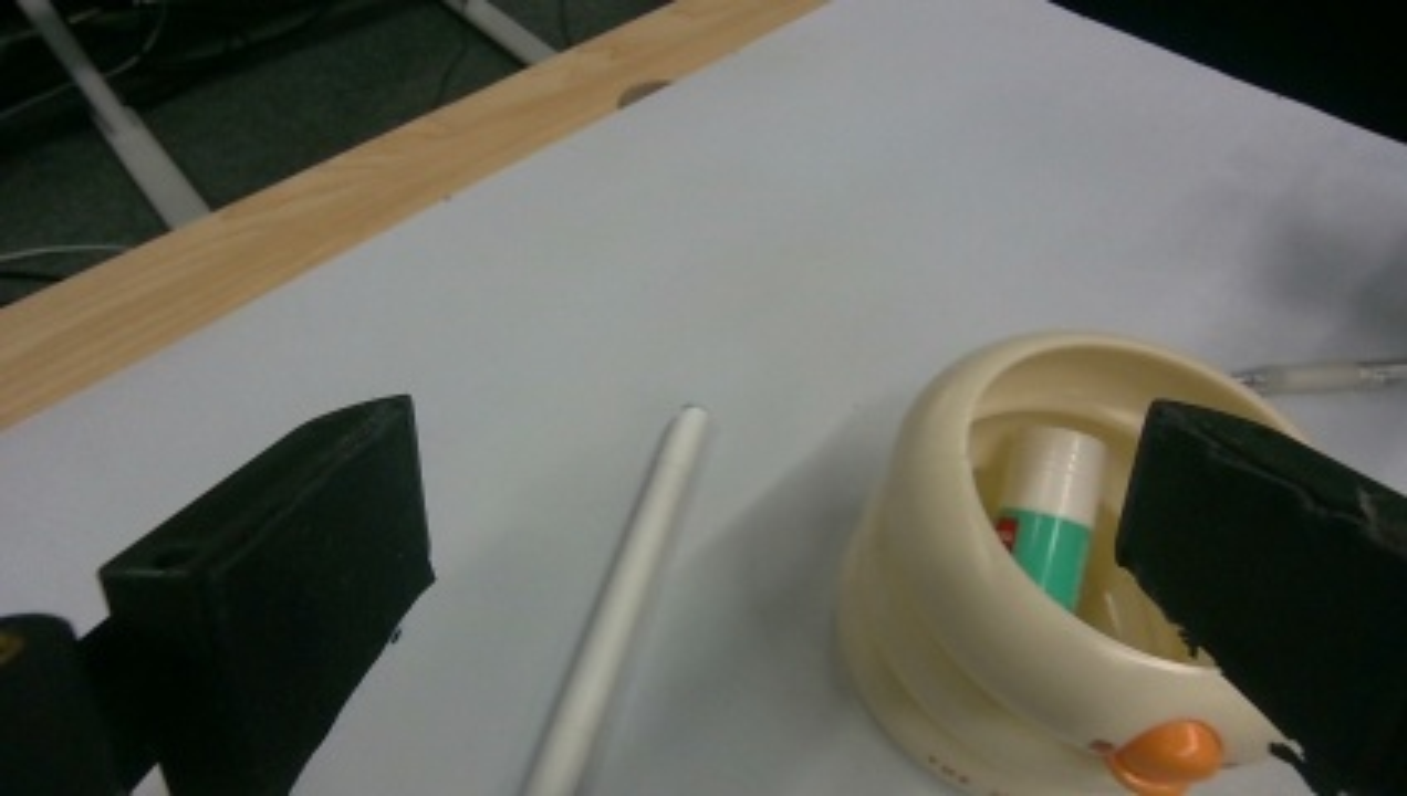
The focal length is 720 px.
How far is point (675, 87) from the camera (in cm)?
40.9
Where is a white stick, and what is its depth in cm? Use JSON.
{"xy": [565, 754], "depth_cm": 20.7}
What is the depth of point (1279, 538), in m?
0.070
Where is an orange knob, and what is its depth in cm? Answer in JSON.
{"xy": [1169, 757], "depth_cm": 12.9}
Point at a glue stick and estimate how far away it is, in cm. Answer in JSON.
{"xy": [1056, 456], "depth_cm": 20.0}
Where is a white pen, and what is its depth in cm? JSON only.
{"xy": [1312, 376], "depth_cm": 28.8}
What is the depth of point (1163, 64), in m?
0.438
